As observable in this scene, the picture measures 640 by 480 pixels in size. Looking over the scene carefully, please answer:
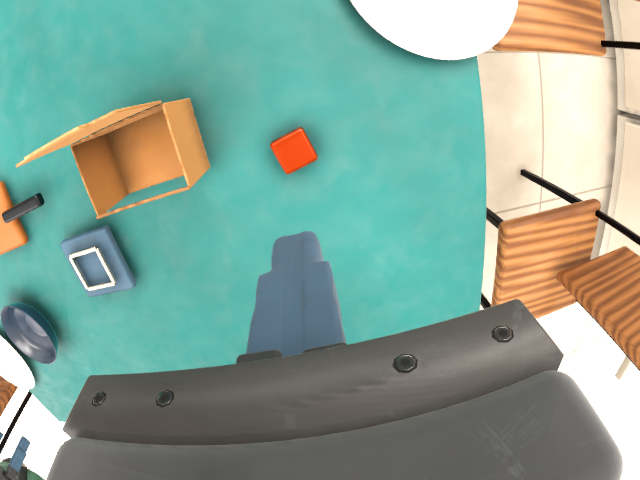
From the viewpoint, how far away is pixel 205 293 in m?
0.516

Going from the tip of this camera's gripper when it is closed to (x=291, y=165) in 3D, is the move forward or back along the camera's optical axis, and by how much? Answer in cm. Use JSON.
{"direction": "forward", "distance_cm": 25.4}

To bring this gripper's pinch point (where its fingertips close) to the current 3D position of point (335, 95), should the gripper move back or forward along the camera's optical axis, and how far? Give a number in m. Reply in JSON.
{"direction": "forward", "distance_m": 0.238}

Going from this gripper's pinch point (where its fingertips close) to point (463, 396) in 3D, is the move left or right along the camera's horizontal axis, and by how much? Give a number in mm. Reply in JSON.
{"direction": "right", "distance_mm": 34}

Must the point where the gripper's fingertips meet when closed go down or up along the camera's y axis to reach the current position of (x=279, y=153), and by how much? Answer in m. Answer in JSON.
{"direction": "up", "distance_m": 0.114}

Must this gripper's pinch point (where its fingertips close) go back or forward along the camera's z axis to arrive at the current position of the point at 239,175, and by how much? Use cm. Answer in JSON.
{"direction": "forward", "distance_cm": 27.8}

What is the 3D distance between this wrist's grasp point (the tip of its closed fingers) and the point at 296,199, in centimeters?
30.8

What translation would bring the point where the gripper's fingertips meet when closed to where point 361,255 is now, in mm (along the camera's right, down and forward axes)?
(74, 18, 349)

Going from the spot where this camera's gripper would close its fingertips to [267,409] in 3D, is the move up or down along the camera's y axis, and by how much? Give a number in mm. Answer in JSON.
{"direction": "down", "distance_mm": 25}

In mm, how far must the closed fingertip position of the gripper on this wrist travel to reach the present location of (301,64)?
314

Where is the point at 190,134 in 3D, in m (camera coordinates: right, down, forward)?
(-0.158, -0.129, 0.362)

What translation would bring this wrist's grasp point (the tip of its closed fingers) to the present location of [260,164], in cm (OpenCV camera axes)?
(-7.0, -10.7, 27.4)

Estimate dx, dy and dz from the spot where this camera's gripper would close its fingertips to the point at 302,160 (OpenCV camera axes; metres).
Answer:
(-0.012, -0.106, 0.251)

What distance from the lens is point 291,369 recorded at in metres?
0.062

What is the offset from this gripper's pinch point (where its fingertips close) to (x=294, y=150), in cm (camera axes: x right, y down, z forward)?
(-2.2, -11.8, 24.5)

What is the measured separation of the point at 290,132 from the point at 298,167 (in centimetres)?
4.6

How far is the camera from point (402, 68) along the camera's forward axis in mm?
377

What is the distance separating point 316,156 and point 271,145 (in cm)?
5.9

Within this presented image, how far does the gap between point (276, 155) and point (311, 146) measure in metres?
0.045

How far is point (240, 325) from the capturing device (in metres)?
0.552
